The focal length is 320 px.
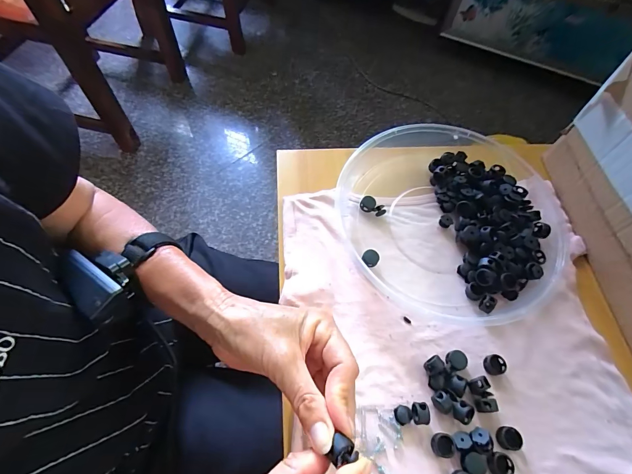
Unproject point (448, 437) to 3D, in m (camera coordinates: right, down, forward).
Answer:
(0.108, 0.163, 0.262)

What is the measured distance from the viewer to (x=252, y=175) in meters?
1.043

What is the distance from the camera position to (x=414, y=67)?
1.392 metres

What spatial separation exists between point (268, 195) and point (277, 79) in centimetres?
48.9

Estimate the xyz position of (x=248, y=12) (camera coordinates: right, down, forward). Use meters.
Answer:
(-0.273, -0.913, 1.312)

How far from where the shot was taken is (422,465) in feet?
0.852

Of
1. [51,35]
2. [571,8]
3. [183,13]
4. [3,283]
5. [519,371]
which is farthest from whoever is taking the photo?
[183,13]

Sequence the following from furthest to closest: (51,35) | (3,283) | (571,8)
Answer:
(571,8) → (51,35) → (3,283)

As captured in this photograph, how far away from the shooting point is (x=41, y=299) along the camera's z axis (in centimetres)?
21.4

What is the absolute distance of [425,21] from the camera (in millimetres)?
1384

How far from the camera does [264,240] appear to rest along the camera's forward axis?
0.934m

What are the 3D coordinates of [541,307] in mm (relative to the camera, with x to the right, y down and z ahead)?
(224, 70, 320)

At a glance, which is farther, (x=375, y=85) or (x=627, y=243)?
(x=375, y=85)

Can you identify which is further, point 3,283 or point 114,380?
point 114,380

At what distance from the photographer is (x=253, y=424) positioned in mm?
358

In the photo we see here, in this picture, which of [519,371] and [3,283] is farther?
[519,371]

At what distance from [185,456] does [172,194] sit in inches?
31.38

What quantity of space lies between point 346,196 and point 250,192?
0.681 m

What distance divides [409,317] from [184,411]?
27.9 cm

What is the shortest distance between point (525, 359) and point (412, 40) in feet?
4.702

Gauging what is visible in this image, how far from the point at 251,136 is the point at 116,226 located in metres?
0.875

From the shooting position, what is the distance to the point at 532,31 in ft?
3.747

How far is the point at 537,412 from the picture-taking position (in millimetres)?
281
